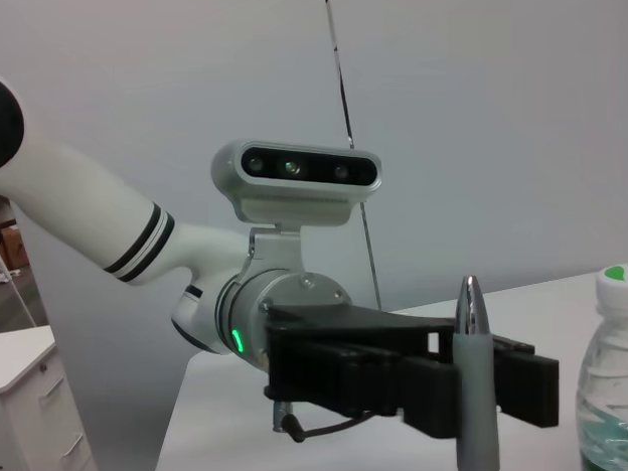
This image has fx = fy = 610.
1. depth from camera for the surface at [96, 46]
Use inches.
roughly 27 in
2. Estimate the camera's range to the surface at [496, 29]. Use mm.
roughly 704 mm
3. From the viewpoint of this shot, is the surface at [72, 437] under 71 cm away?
no
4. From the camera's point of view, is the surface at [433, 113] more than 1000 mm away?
no
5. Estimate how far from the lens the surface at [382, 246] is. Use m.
roughly 0.77 m
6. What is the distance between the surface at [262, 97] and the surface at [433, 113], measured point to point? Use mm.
roughly 204 mm
